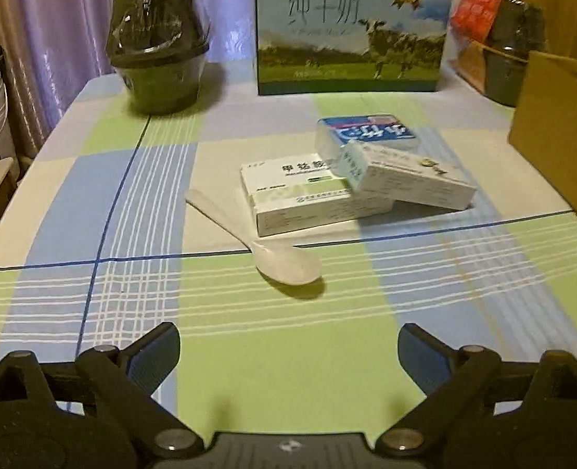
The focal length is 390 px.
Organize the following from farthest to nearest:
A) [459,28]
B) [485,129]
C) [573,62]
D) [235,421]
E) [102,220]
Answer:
[459,28], [485,129], [573,62], [102,220], [235,421]

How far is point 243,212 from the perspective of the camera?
33.3 cm

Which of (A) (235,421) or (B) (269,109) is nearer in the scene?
(A) (235,421)

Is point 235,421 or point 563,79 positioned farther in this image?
point 563,79

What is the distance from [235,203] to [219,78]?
0.304 m

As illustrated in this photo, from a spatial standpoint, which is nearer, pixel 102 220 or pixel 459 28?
pixel 102 220

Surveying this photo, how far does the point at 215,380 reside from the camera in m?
0.220

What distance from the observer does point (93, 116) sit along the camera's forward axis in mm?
472

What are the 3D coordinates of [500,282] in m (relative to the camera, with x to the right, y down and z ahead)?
(0.169, 0.038, 0.275)

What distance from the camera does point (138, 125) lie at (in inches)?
17.75

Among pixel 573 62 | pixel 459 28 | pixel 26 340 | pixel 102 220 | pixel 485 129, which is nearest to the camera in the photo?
pixel 26 340

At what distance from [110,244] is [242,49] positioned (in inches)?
49.04

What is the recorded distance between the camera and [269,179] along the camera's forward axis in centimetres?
32.5

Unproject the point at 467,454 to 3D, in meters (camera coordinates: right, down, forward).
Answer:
(0.030, 0.037, 0.052)

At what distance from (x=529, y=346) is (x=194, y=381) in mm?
228

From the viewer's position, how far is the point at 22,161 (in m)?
1.295

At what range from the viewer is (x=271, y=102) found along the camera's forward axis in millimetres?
493

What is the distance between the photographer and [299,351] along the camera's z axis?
0.237 meters

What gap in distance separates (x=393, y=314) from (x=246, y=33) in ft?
4.367

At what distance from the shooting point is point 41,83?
3.954 ft

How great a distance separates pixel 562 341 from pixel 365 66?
1.387 feet

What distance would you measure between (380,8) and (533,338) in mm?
428

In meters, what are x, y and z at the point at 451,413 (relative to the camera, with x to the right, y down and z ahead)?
(0.032, 0.036, 0.067)
